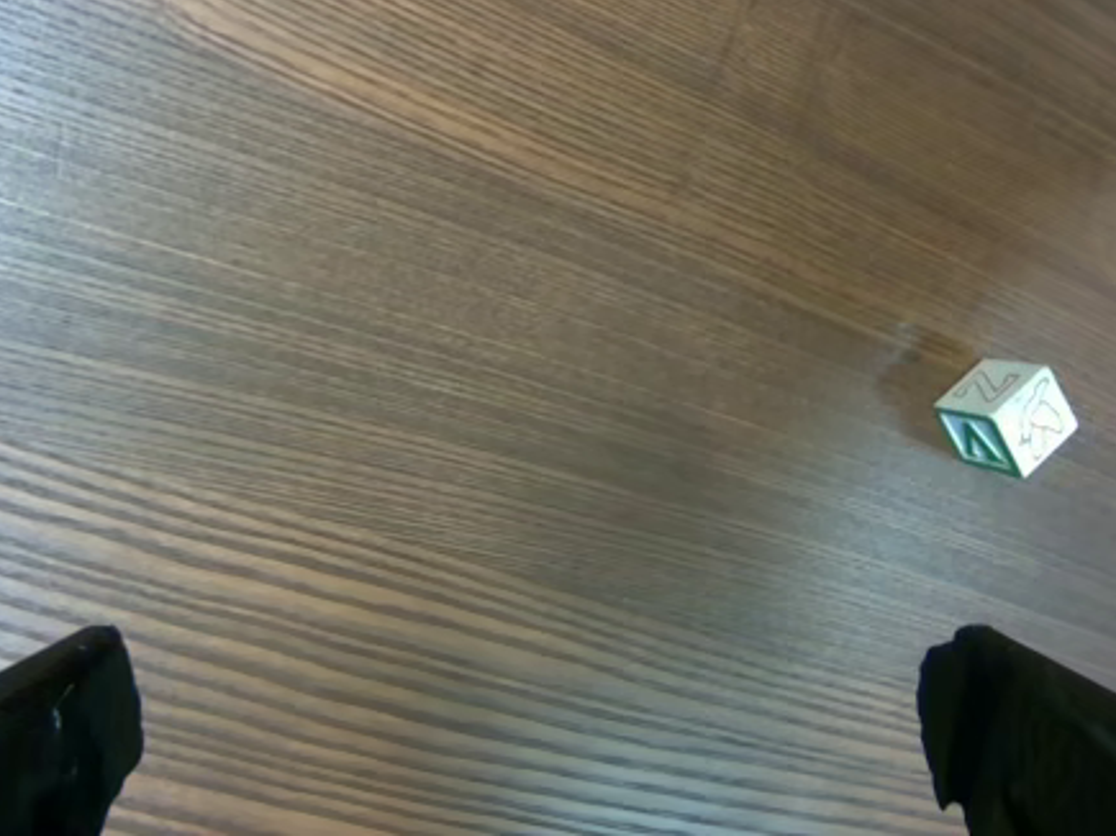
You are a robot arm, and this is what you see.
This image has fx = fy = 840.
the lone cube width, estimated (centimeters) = 4
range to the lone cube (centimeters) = 29
